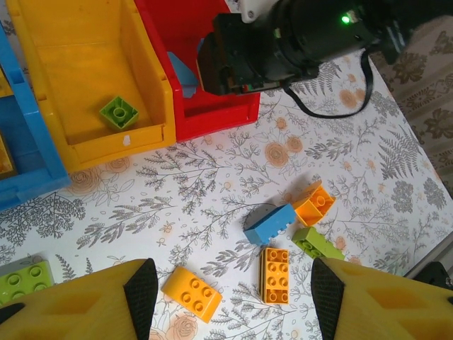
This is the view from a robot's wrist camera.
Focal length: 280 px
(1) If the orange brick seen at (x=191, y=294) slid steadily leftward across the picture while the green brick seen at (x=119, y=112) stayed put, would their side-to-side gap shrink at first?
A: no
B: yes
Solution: B
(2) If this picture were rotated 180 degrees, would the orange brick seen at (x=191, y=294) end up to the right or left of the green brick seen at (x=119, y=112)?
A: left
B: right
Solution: A
